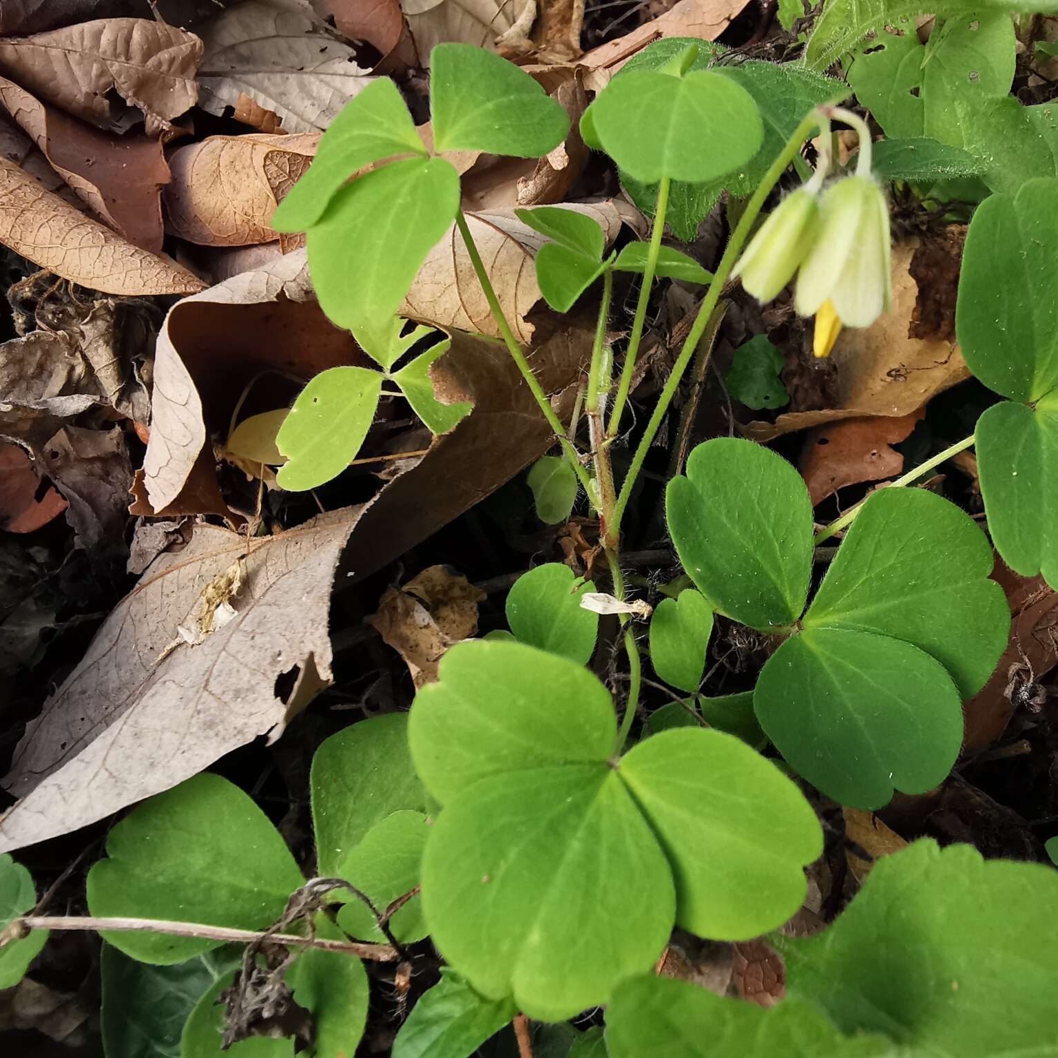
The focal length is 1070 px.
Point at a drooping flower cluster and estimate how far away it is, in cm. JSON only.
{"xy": [826, 250], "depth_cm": 12.3}
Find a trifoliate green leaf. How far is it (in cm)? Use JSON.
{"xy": [587, 833], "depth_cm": 12.3}
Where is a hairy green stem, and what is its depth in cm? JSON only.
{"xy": [710, 304], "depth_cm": 14.5}
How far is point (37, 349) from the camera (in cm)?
19.2
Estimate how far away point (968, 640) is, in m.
0.152
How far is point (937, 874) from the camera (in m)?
0.124
